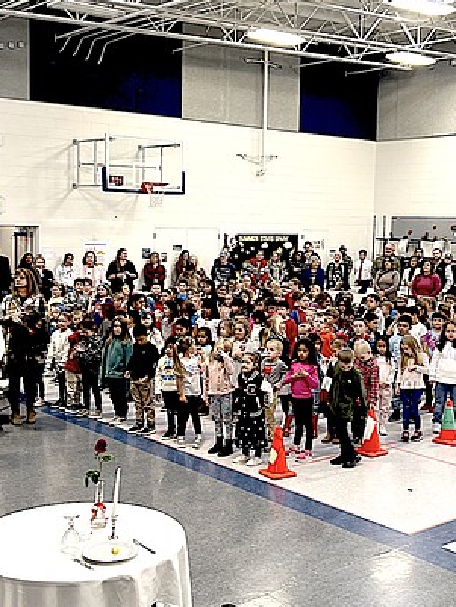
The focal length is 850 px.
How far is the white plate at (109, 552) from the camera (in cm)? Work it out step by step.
Edge pixels: (81, 555), (137, 549)
True span ~ 26.0 cm
Apparent span = sqrt((137 - 81)**2 + (555 - 549)**2) = 56 px
Distance from the camera = focal length * true span / apparent span = 850 * 26.0 / 56 = 394.6 cm
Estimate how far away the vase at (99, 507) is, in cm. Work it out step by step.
Edge pixels: (100, 479), (98, 529)
True span ~ 24.5 cm
Apparent span = sqrt((100 - 98)**2 + (529 - 479)**2) = 50 px
Distance from the camera = focal length * true span / apparent span = 850 * 24.5 / 50 = 416.5 cm
